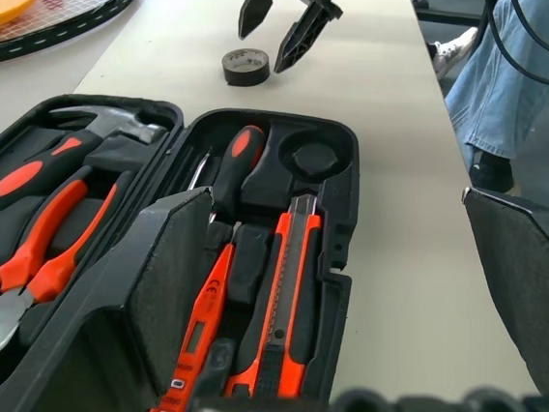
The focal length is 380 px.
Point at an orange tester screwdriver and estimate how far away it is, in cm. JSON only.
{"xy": [272, 368], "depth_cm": 19.3}
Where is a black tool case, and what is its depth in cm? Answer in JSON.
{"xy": [98, 348], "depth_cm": 5.8}
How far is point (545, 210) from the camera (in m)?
0.076
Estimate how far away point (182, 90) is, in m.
0.396
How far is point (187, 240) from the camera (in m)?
0.084
